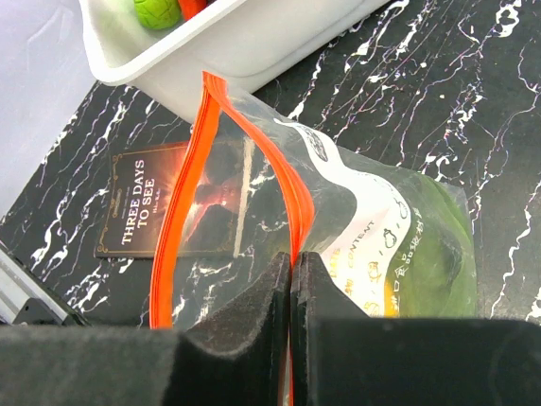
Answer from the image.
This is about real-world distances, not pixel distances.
distance the spot at (441,37) to the spot at (24,227) ... 63.2 cm
the spot at (144,381) depth (from camera) ... 3.7 cm
distance from the spot at (460,133) to the spot at (321,77) ... 18.6 cm
